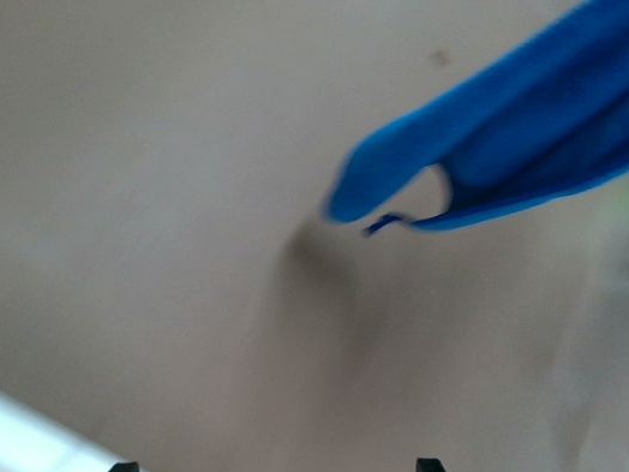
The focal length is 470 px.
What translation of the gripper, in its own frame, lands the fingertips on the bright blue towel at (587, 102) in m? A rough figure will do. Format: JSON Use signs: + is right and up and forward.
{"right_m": 0.20, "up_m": 0.18, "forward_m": 0.18}

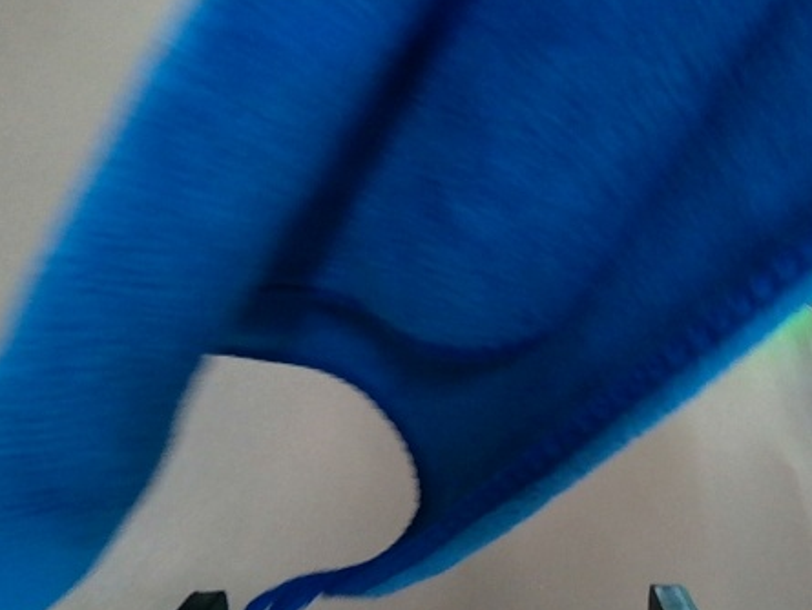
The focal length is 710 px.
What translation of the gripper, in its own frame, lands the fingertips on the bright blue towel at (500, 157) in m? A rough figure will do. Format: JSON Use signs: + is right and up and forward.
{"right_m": 0.01, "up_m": 0.10, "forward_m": -0.01}

